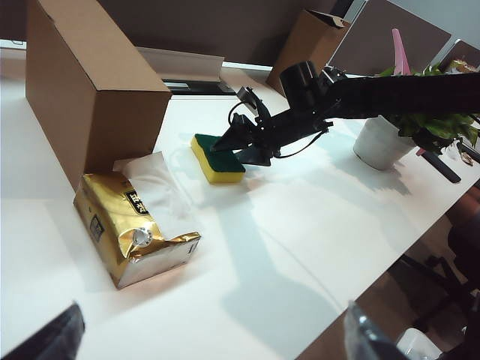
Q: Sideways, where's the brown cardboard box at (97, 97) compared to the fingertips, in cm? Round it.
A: About 15 centimetres left.
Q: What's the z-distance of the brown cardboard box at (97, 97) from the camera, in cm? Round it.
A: Its depth is about 36 centimetres.
